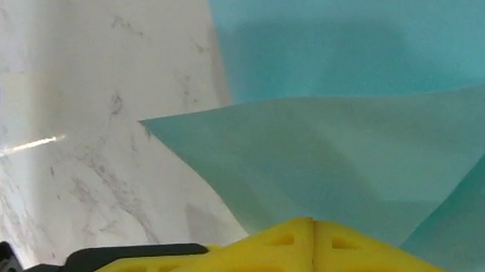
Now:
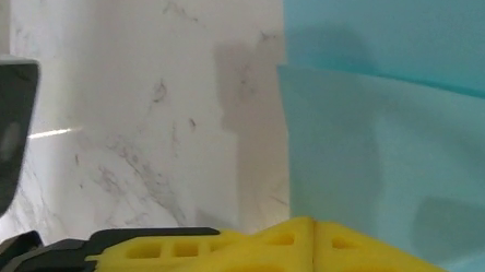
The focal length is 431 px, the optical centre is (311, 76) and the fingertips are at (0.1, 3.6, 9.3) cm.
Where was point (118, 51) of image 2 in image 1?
[77, 65]
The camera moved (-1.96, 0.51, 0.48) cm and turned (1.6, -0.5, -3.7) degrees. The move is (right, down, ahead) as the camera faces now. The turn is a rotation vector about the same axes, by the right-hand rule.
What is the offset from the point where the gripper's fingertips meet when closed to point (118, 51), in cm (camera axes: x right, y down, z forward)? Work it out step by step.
Match in image 1: (77, 65)
Lens distortion: small
Without the rotation = (77, 65) rotated by (-1.6, 0.5, 3.7) degrees = (83, 62)
Parallax in x = 83 - 118 = -35 px
Pixels from centre = 83 - 311 = -228 px
Depth = (focal length * move right - pixels from centre * move ahead) / parallax = (431 * (-1.96) - (-228) * 0.48) / (-35) = (-844.76 - (-109.44)) / (-35) = -735.32 / (-35) = 21.0 cm
Right of the camera = (x - centre x) * depth / focal length = (118 - 311) * 21.0 / 431 = -9.4 cm
Down from the camera = (y - centre y) * depth / focal length = (51 - 76) * 21.0 / 431 = -1.2 cm
From the fingertips = (right, down, depth) - fingertips = (-9.4, -1.2, 21.0) - (0.1, 3.6, 9.3) = (-9.5, -4.8, 11.7) cm
Between the fingers? no
